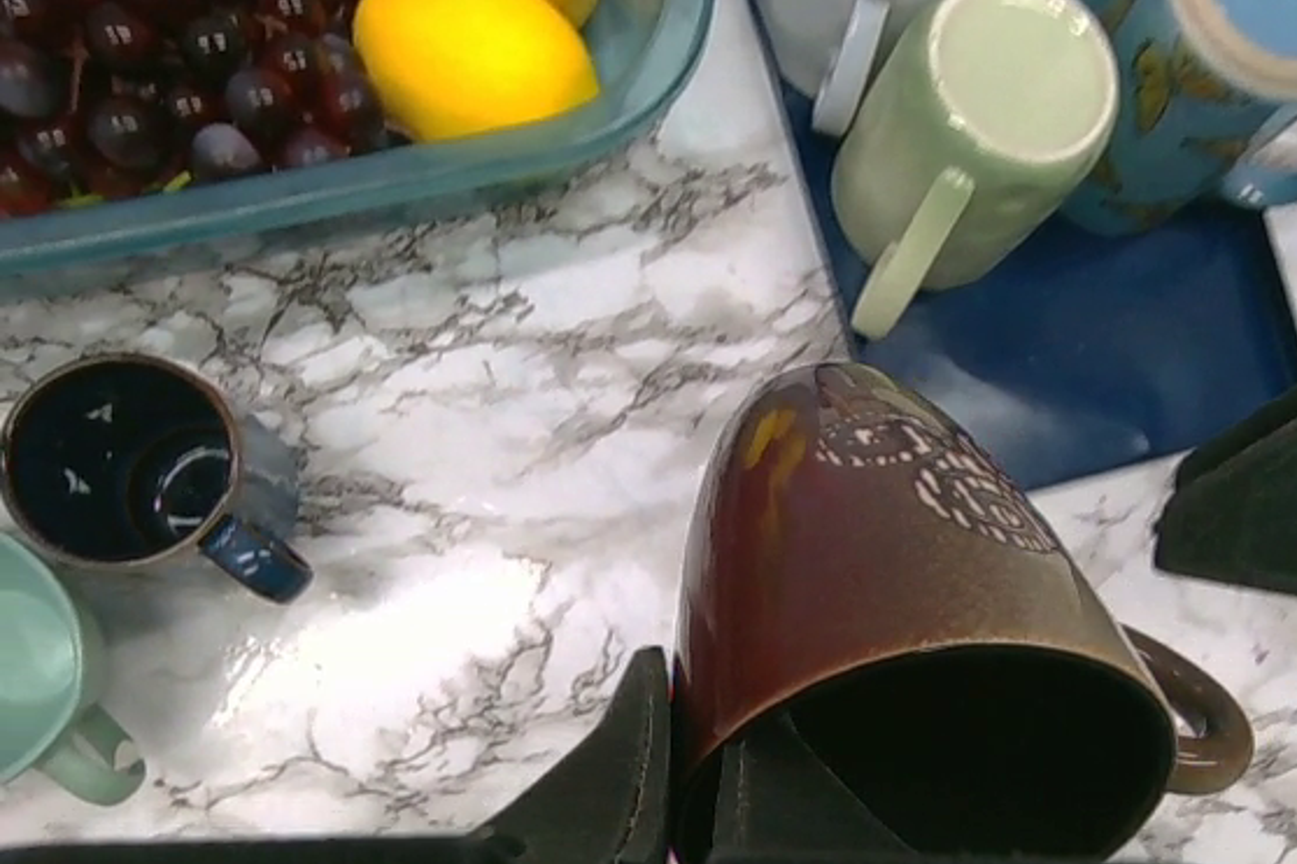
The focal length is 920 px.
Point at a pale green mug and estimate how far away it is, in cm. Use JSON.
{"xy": [979, 108], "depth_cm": 30.9}
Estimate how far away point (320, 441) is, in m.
0.346
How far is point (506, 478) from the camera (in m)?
0.357
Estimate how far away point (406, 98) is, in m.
0.316
